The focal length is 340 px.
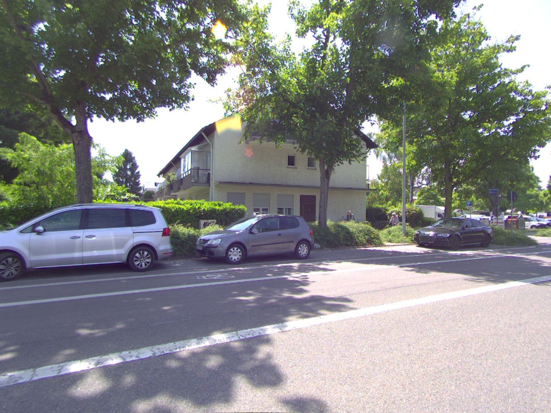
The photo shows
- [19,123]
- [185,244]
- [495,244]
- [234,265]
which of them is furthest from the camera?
[19,123]

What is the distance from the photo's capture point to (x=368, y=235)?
661 inches

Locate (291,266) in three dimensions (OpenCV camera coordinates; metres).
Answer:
(0.43, 1.59, 9.38)

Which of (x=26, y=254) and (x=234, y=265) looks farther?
(x=234, y=265)

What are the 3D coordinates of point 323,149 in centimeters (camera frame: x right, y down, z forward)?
(214, -246, 1525)

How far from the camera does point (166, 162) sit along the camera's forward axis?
37419mm

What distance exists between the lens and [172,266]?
912 centimetres

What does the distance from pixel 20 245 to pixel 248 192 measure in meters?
15.9

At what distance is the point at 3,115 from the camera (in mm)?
21388

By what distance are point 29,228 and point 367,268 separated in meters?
8.25

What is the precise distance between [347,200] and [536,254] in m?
13.9

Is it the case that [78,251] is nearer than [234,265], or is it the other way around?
[78,251]

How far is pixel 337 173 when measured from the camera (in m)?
25.7

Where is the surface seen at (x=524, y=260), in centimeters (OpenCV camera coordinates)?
(783, 164, 1109)

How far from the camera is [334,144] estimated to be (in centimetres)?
1514

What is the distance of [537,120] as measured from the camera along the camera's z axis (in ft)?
60.8

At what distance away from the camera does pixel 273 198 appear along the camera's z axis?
2345 centimetres

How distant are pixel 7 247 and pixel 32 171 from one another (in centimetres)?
581

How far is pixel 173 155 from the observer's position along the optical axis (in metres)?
33.2

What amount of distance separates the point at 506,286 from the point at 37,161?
53.6 ft

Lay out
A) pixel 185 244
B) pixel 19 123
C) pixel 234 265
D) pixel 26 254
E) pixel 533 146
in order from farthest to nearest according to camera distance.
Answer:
pixel 19 123
pixel 533 146
pixel 185 244
pixel 234 265
pixel 26 254

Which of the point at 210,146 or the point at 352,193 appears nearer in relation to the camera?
the point at 210,146

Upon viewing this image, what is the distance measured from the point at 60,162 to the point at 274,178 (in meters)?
12.9
